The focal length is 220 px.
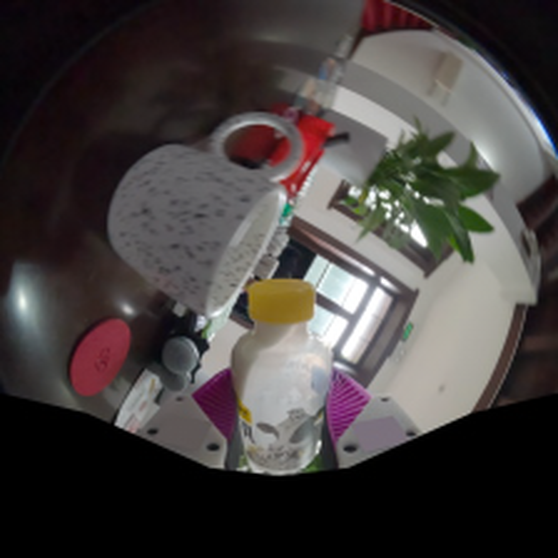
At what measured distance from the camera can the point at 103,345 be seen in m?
0.127

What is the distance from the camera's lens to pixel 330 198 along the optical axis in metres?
3.216

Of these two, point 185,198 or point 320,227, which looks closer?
point 185,198

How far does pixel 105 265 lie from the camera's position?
0.106 metres

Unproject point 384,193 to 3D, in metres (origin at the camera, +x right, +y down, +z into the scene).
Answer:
(0.252, -0.204, 0.451)

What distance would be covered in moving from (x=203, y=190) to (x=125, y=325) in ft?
0.493

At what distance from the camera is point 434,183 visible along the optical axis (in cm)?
33.5

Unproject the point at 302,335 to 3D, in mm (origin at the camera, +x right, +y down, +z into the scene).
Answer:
(11, 28, 105)

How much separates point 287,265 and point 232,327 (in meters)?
2.570

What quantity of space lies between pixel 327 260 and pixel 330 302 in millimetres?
722

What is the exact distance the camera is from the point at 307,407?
99 mm

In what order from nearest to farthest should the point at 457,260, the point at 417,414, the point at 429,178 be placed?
the point at 429,178
the point at 417,414
the point at 457,260

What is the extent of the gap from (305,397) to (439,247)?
0.507 m

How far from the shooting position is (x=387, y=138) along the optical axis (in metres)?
0.385

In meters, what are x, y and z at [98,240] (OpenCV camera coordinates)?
(-0.104, -0.022, 0.090)

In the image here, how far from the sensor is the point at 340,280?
365.2 centimetres

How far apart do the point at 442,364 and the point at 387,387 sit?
1.185 m

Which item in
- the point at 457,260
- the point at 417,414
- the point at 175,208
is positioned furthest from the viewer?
the point at 457,260

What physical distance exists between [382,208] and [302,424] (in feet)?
1.597

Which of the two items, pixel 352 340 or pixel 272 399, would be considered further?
pixel 352 340

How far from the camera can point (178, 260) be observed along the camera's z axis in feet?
0.289

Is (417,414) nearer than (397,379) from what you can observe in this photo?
Yes

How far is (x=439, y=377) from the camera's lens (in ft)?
7.102
